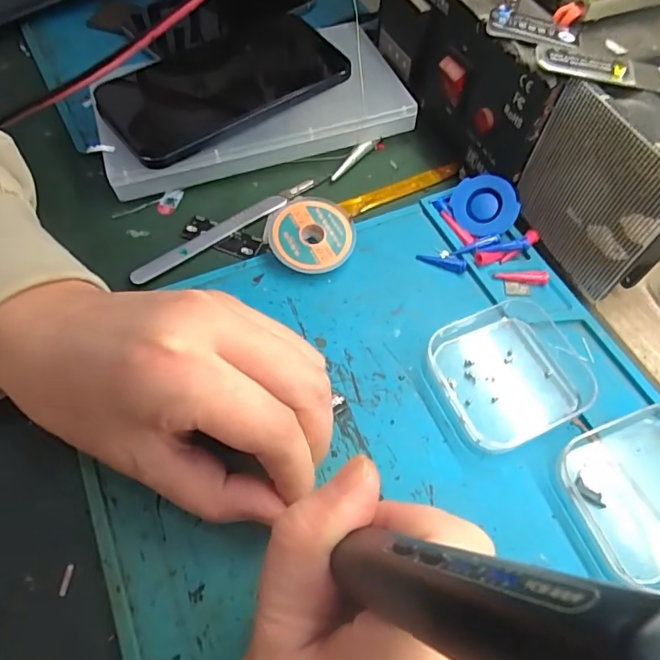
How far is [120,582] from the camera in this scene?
0.622ft

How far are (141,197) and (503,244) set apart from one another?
0.208 m

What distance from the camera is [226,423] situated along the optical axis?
0.162 metres

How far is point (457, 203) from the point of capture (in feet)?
0.920

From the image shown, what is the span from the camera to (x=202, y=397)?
15.8 cm

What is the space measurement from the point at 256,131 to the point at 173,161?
0.052 m

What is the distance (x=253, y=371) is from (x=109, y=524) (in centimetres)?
9.2

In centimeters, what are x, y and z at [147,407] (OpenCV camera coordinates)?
(-5.7, 2.5, 15.8)

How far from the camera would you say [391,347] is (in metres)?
0.242

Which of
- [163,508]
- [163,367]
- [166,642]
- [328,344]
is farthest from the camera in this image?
[328,344]

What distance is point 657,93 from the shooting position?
210 millimetres

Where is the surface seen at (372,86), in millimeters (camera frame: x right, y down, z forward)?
(28, -157, 315)

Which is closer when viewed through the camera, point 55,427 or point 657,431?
point 55,427

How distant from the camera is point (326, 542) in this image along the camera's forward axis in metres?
0.132

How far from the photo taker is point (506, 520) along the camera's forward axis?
0.199 m

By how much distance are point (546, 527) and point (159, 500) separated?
16.0cm

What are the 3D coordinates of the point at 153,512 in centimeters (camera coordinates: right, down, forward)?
(-7.1, 7.3, 20.1)

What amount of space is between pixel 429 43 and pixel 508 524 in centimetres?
26.0

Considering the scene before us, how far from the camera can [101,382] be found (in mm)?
164

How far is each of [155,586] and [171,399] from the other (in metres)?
0.084

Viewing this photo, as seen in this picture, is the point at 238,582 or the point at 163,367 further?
the point at 238,582

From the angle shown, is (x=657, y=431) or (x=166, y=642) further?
(x=657, y=431)

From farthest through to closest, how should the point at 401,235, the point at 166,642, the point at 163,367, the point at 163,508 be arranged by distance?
the point at 401,235 → the point at 163,508 → the point at 166,642 → the point at 163,367
